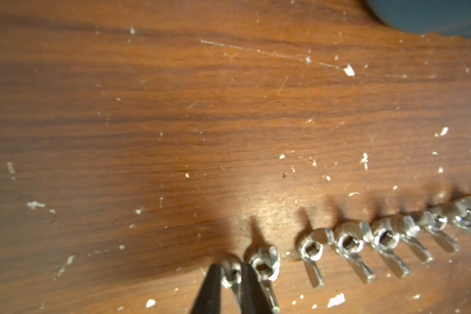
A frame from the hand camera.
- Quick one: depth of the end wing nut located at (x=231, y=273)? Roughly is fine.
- 11 centimeters
